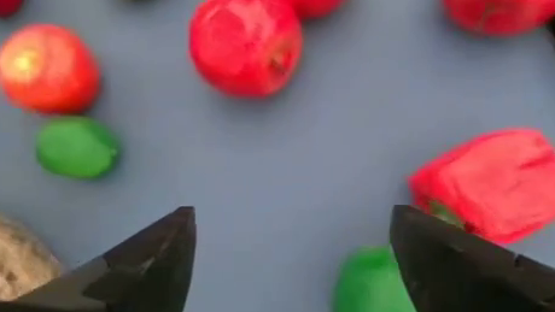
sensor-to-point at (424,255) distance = 9.0 centimetres.
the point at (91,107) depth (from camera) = 34.0 centimetres.
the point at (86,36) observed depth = 35.8 centimetres.
